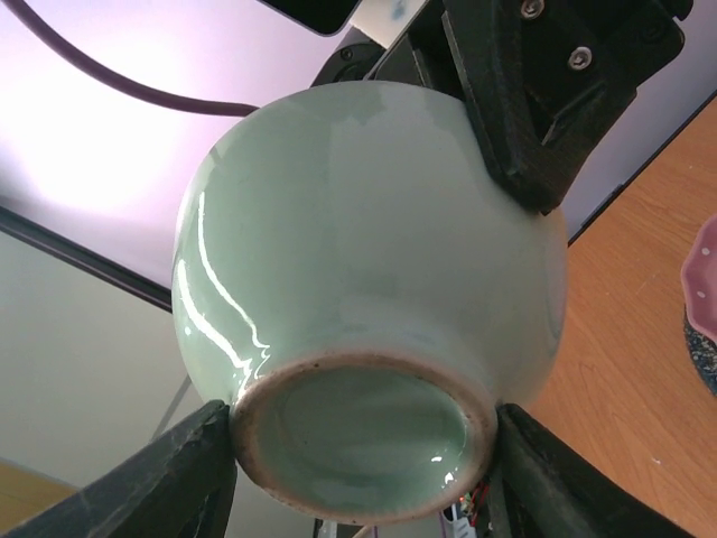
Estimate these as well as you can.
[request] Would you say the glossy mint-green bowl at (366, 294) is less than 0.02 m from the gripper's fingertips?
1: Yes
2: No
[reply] 2
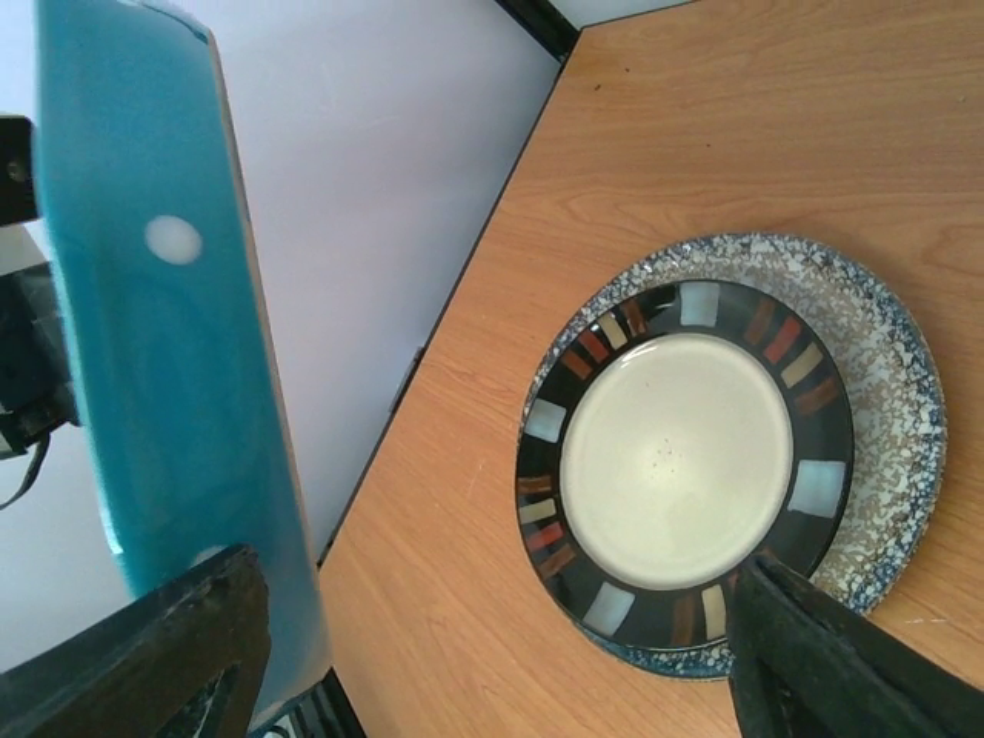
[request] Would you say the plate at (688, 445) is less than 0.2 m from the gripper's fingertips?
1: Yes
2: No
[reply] 2
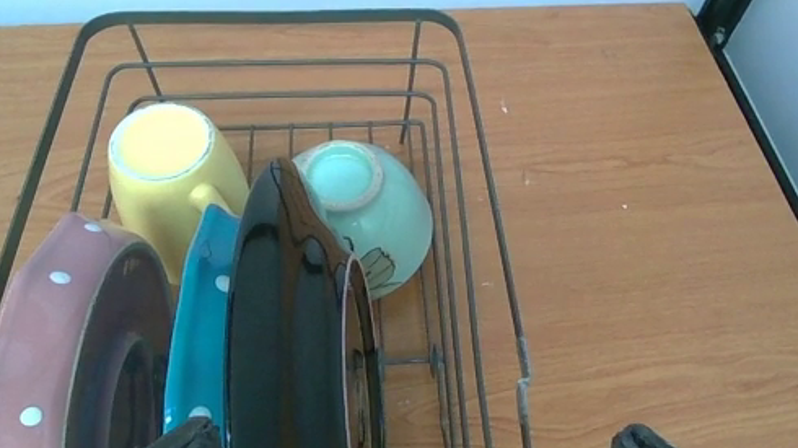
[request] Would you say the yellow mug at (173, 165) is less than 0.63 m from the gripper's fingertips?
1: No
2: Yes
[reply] 2
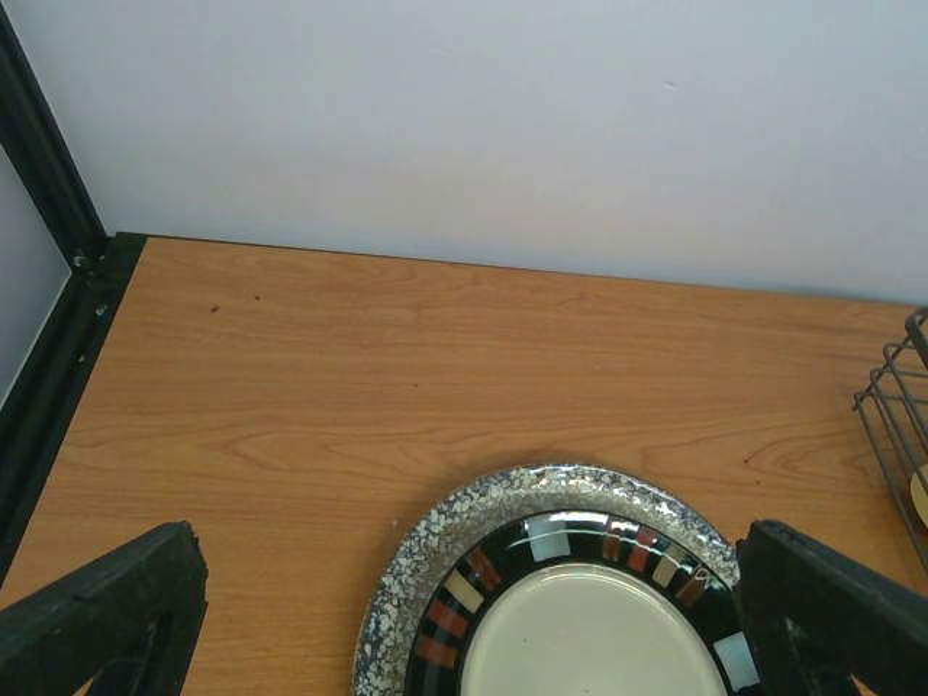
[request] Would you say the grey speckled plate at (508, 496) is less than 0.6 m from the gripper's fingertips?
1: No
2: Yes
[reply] 2
